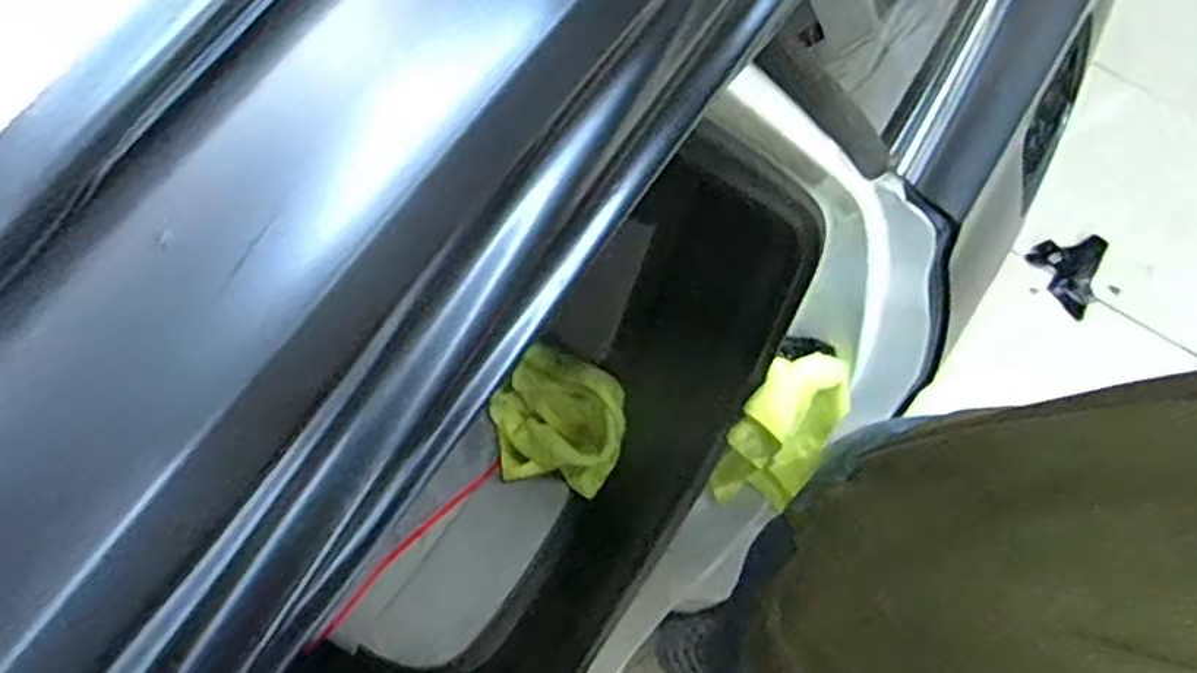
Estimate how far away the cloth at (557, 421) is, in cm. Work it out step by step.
Opposite edges: (570, 353), (571, 490)
Real span ≈ 18.5 cm
Span in the image = sqrt((571 - 570)^2 + (490 - 353)^2) = 137 px
Focal length ≈ 820 px
Depth = focal length * real span / span in the image = 820 * 18.5 / 137 = 110.7 cm
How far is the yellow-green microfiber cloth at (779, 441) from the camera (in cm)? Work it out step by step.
Opposite edges: (810, 354), (726, 501)
Real span ≈ 20.3 cm
Span in the image = sqrt((810 - 726)^2 + (501 - 354)^2) = 169 px
Depth = focal length * real span / span in the image = 820 * 20.3 / 169 = 98.5 cm
